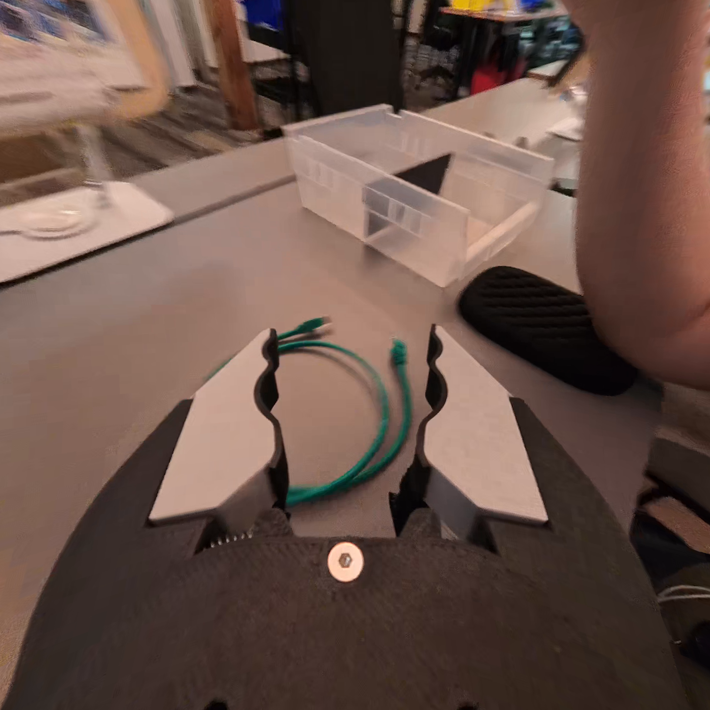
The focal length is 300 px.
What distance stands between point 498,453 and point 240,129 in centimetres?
339.7

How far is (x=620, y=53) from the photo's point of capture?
0.181 m

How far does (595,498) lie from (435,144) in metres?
0.541

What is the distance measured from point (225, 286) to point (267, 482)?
327mm

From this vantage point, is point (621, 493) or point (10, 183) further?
point (10, 183)

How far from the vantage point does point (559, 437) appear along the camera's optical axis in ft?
0.844

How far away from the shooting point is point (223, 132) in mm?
2585

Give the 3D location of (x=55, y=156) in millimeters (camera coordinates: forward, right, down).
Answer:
(1987, -1997, -1326)

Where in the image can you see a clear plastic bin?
(415, 230)

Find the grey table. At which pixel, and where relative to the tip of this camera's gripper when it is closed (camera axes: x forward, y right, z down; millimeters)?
(192, 307), offset (171, -176, -37)

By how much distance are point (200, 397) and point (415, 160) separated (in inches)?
21.53

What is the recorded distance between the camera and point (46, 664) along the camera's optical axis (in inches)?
1.70

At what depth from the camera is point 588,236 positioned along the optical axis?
0.798 ft

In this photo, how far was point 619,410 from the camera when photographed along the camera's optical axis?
0.278 meters

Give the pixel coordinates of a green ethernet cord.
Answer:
[407, 407]

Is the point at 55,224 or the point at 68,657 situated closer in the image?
the point at 68,657

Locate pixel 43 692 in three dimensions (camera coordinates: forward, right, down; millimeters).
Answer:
(41, -43, 46)

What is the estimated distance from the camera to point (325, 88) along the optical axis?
81.2 cm

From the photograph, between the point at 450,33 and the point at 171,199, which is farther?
the point at 450,33

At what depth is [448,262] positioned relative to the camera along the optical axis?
0.338 m
